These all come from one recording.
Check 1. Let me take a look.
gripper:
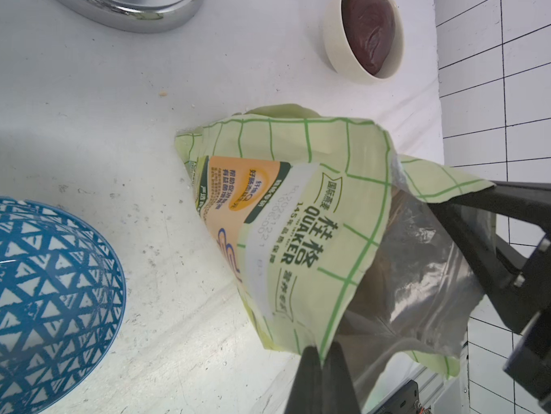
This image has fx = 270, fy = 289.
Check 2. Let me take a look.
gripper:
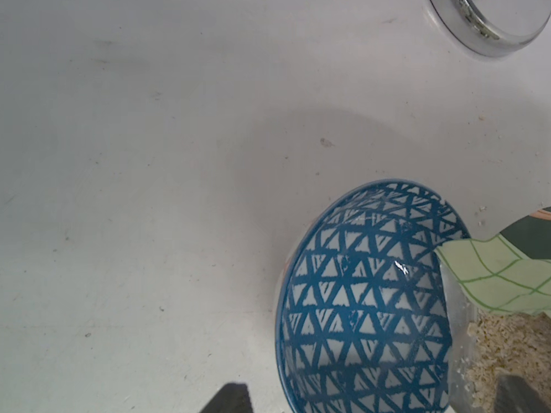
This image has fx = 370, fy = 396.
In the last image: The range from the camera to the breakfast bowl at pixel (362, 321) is 21 centimeters.
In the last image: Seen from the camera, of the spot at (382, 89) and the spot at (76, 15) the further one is the spot at (382, 89).
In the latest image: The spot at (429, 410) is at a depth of 18 centimeters.
